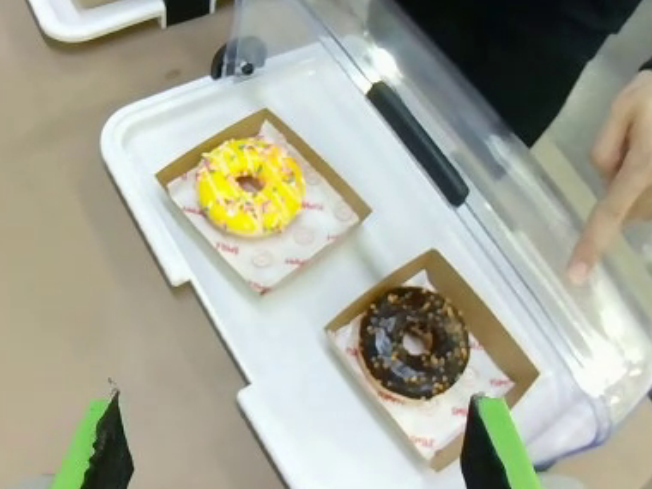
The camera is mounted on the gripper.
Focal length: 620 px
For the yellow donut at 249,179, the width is 9 centimeters.
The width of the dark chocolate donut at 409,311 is 9 centimeters.
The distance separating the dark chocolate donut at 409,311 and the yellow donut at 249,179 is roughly 18 centimeters.
